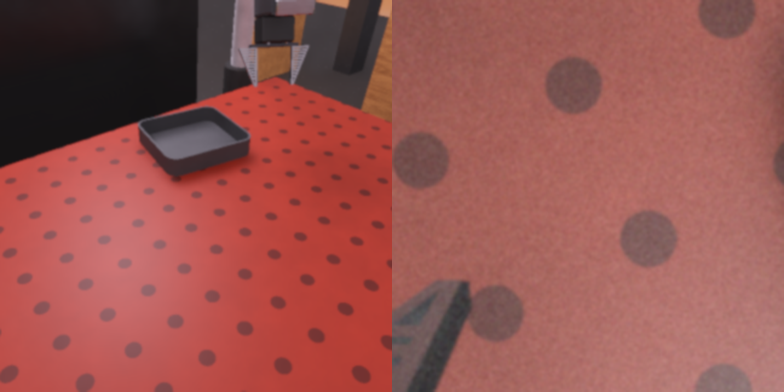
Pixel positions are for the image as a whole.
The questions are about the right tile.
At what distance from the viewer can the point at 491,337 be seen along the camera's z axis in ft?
0.825

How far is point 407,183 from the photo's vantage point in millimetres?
250

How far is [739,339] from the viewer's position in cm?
24.5

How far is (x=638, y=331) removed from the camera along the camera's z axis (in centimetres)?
24.7

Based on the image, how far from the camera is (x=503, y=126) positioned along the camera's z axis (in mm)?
246

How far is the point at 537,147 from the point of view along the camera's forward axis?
24.5 centimetres

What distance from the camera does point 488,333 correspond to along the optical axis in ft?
0.825

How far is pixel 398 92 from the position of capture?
248 millimetres
